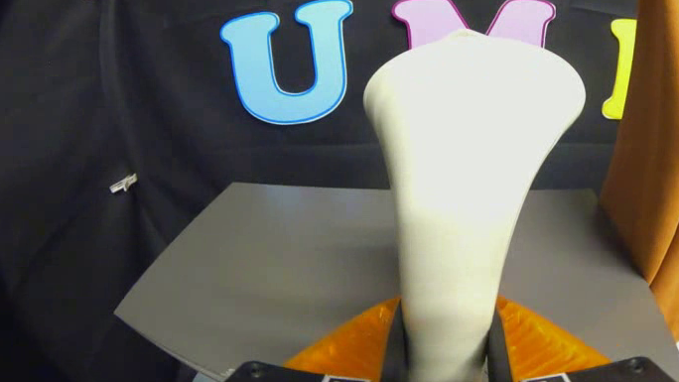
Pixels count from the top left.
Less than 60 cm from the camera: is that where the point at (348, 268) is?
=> Yep
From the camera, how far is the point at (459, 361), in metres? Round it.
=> 0.11 m
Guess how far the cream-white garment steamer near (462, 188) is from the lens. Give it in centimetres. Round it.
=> 10 cm
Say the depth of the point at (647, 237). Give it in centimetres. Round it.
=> 18 cm
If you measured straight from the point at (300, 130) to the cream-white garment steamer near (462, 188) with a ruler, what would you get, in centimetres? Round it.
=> 67 cm
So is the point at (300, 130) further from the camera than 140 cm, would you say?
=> Nope
